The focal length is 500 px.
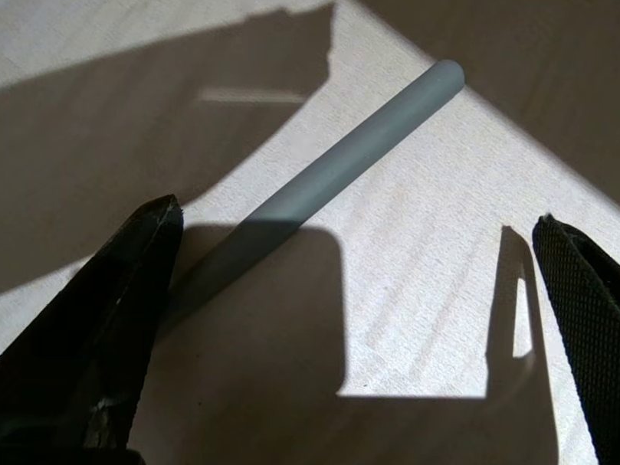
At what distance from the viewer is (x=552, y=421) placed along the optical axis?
5.32 inches

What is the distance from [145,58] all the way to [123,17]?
14mm

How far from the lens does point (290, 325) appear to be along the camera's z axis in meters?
0.13

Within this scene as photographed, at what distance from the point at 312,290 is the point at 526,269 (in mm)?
63

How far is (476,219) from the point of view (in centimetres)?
14.4

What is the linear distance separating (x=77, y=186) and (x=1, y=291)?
32 mm

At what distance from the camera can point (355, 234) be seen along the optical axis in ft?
0.46

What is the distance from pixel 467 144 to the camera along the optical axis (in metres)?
0.15

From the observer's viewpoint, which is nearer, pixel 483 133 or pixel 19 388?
pixel 19 388

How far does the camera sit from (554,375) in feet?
0.45

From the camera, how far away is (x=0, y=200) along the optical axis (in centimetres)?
12.8

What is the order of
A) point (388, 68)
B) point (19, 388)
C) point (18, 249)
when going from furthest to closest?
point (388, 68), point (18, 249), point (19, 388)

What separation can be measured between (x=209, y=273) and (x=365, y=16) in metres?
0.09

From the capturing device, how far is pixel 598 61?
0.16 meters

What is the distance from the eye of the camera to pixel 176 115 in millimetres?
137

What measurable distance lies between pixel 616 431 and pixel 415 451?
0.183ft

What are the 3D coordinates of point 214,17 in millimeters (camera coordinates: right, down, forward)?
(-27, -62, 143)

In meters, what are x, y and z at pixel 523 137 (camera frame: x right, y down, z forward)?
(0.065, -0.029, 0.150)

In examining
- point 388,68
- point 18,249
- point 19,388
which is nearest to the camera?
point 19,388

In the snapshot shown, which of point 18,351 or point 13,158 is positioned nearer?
point 18,351

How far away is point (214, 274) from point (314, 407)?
0.145 feet

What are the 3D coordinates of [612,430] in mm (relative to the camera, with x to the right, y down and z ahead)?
(55, 36, 88)

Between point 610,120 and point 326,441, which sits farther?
point 610,120
